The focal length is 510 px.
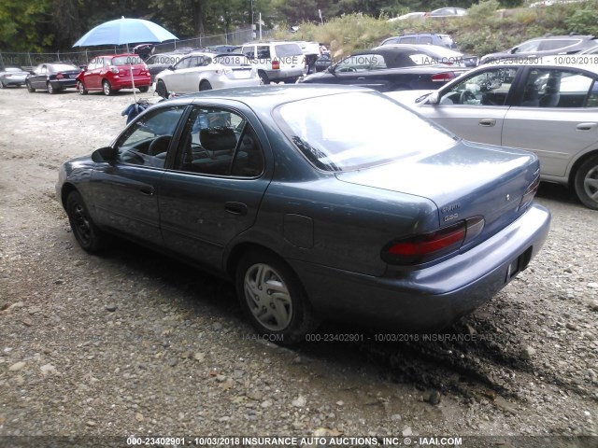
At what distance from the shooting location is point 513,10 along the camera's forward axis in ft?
91.6

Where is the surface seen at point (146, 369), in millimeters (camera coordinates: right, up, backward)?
(-964, -917, -3195)

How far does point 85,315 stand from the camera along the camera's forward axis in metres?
3.90

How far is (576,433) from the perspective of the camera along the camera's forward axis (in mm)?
2498

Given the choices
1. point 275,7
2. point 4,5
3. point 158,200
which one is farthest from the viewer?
point 275,7

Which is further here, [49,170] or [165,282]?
[49,170]

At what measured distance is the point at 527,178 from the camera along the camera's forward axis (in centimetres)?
325

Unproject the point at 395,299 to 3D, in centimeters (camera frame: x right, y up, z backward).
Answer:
(49, -38, -256)

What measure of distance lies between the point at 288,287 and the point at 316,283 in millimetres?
263

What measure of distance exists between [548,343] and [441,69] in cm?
858

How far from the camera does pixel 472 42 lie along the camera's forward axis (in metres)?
25.3

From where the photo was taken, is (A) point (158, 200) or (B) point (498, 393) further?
(A) point (158, 200)

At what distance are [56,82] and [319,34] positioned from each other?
16.6 m

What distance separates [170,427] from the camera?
8.87 feet

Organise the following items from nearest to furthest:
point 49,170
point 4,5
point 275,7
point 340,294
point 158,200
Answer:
point 340,294 < point 158,200 < point 49,170 < point 4,5 < point 275,7

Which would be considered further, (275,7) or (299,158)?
(275,7)

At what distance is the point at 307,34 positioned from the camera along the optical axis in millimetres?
34844

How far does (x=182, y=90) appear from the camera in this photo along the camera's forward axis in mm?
17969

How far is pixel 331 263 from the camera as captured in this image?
2.75 metres

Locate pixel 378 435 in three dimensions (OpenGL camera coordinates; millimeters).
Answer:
(403, -1068, -2555)

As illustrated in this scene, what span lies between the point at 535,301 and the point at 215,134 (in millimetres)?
2622

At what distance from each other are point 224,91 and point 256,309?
69.8 inches

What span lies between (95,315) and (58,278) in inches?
37.0
